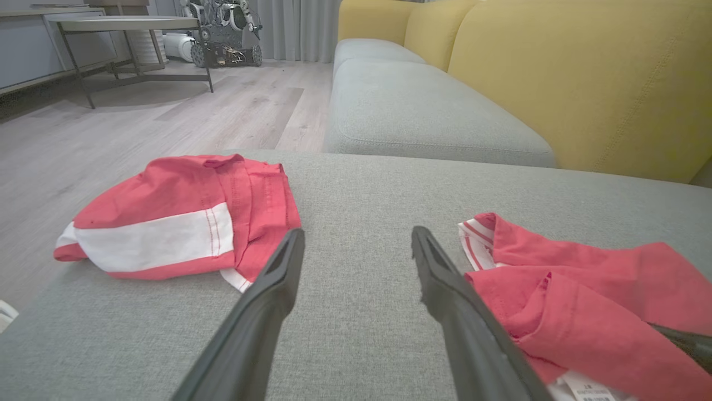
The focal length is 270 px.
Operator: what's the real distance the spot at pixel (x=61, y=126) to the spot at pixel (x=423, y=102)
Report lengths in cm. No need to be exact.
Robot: 182
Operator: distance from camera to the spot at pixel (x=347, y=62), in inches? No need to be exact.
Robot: 54
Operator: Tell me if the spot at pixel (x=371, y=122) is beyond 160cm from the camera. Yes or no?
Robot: no
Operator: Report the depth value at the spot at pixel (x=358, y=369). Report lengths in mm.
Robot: 176
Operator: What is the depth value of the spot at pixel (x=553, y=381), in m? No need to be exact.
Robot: 0.16
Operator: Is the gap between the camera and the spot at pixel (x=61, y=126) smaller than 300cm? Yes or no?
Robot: yes
